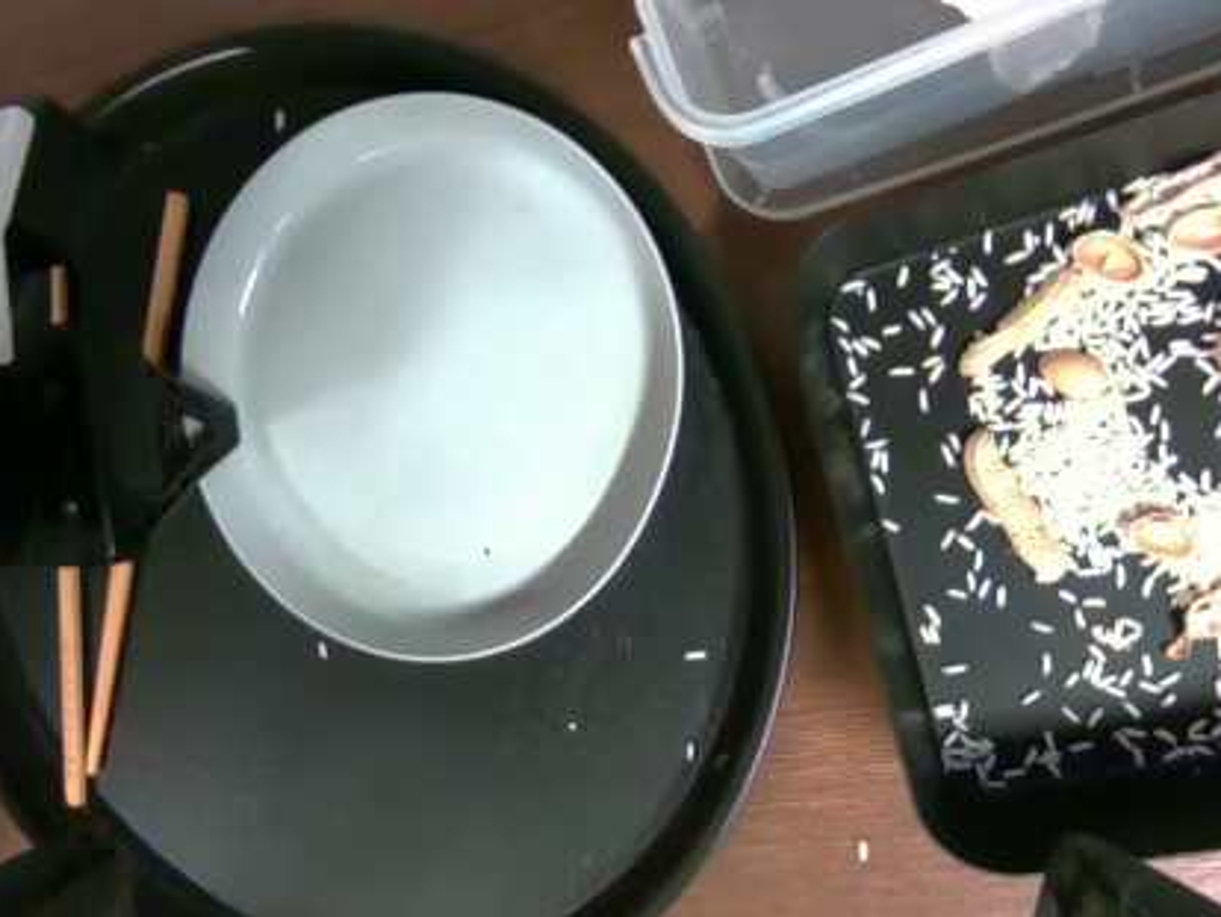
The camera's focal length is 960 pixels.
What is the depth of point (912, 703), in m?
0.294
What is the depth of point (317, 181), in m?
0.339
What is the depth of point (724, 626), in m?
0.315
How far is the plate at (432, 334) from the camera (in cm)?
32.9
